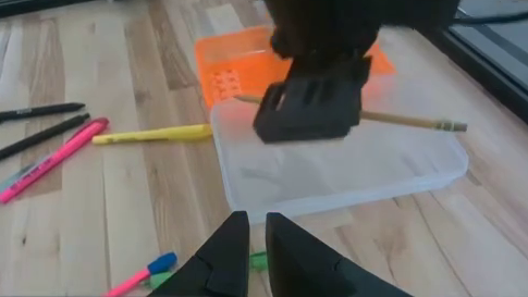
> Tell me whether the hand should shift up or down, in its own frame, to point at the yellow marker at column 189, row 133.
down
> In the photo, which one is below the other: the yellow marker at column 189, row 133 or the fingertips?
the fingertips
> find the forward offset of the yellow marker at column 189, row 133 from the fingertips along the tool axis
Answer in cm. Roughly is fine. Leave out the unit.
28
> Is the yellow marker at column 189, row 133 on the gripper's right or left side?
left
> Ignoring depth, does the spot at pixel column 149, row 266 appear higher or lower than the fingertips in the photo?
lower
